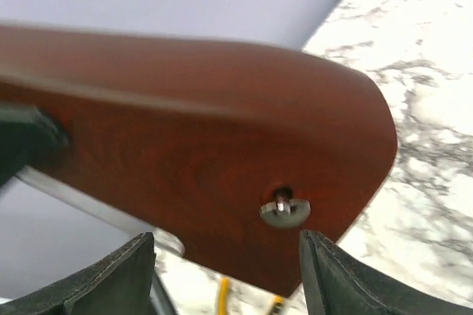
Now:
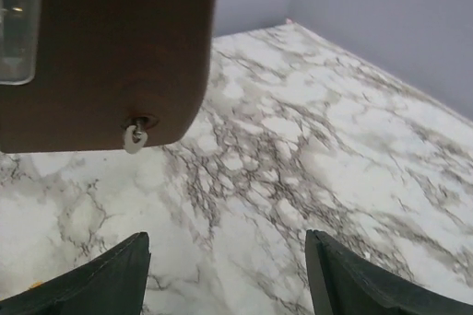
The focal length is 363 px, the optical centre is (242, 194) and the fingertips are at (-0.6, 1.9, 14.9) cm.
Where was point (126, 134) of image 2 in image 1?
[264, 217]
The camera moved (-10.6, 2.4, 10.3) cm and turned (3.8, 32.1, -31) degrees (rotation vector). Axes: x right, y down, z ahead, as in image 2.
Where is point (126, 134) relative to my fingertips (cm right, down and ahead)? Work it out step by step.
In image 1: (264, 217)
Lens distortion: small
Corrected for the turn = (264, 217) rotated by (-3.8, -32.1, 31) degrees = (29, 194)
Shift in x = 29 - 126 = -97 px
Pixels from centre = 29 - 242 = -213 px
Depth = (focal length * move right - pixels from centre * move ahead) / shift = (363 * (-10.6) - (-213) * 10.3) / (-97) = (-3847.8 - (-2193.9)) / (-97) = -1653.9 / (-97) = 17.1 cm
Right of the camera = (x - centre x) * depth / focal length = (126 - 242) * 17.1 / 363 = -5.5 cm
Down from the camera = (y - centre y) * depth / focal length = (134 - 194) * 17.1 / 363 = -2.8 cm
From the fingertips = (right, down, depth) - fingertips = (-5.5, -2.8, 17.1) - (-0.6, 1.9, 14.9) = (-4.9, -4.7, 2.2) cm
Would the fingertips close on that exact spot? no
